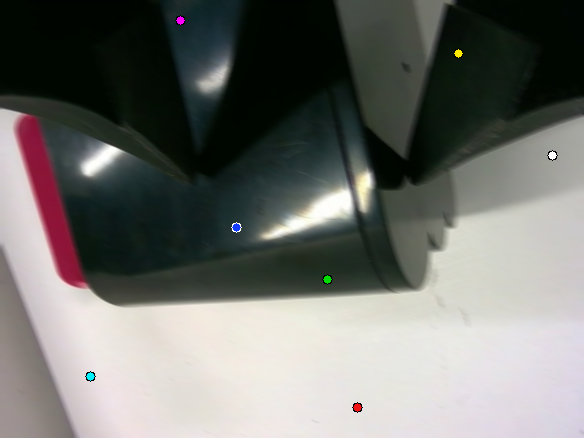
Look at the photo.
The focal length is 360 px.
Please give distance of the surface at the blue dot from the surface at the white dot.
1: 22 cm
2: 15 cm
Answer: 1
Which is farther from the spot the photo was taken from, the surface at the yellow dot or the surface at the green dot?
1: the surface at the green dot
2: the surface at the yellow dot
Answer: 1
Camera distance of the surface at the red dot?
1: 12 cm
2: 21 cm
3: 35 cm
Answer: 3
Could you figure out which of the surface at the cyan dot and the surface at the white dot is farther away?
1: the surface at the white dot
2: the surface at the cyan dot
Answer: 2
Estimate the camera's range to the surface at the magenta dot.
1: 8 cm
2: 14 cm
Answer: 2
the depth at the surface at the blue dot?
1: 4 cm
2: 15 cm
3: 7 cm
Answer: 2
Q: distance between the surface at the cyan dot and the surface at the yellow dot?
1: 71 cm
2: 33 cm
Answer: 1
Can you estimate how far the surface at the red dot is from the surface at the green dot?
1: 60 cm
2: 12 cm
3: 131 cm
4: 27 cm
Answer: 4
